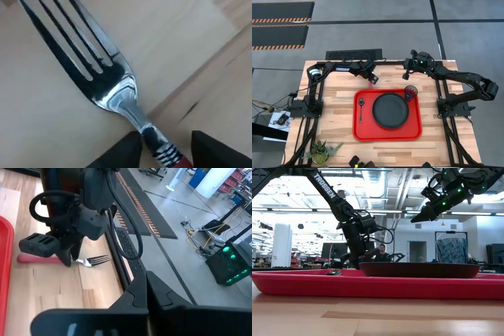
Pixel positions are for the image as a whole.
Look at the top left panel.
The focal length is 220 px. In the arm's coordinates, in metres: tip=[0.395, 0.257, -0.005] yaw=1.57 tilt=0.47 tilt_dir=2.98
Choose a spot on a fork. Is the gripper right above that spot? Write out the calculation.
Fork: at (101, 73)
Going straight down, the gripper lands at: (163, 141)
Offset right in the image ≈ -0.030 m
Offset up in the image ≈ 0.031 m
Image right, in the arm's axes = (cos(yaw), sin(yaw)) = (cos(1.57), sin(1.57)) = (0.001, 1.000)
Image up, in the arm's axes = (-sin(yaw), cos(yaw)) = (-1.000, 0.001)
Move = offset right · image right + offset up · image up = -0.030 · (0.001, 1.000) + 0.031 · (-1.000, 0.001) = (-0.031, -0.030) m
Goal = tip + move = (0.395, 0.257) + (-0.031, -0.030) = (0.364, 0.227) m
Distance to move = √((-0.031)² + (-0.030)²) = 0.043 m
Lined up (within 0.02 m)? 0.043 ≥ 0.02, so no
